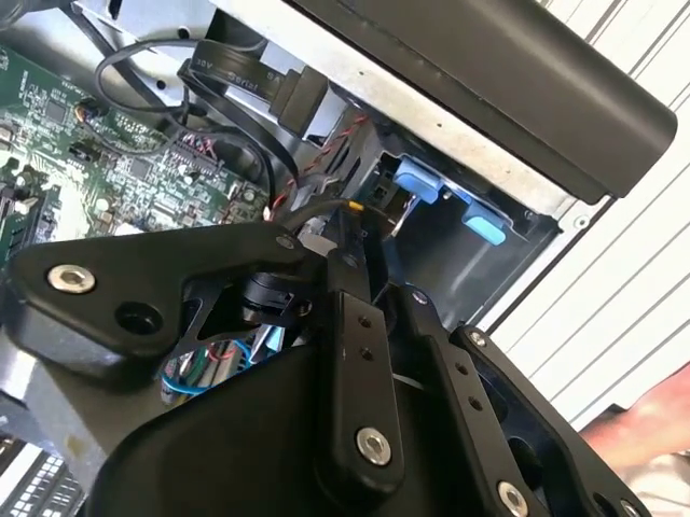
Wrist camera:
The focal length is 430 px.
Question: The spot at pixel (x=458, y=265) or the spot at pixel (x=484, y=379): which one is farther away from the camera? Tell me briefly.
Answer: The spot at pixel (x=458, y=265) is the more distant one.

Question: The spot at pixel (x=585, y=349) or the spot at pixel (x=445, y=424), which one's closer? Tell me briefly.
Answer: That's the spot at pixel (x=445, y=424).

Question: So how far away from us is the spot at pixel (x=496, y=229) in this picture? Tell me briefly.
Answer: Roughly 6 inches.

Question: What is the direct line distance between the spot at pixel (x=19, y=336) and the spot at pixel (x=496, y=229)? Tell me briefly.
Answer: Estimated: 5 inches.

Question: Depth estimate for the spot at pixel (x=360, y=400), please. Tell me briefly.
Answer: 3 inches.

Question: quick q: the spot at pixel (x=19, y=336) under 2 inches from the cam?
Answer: no

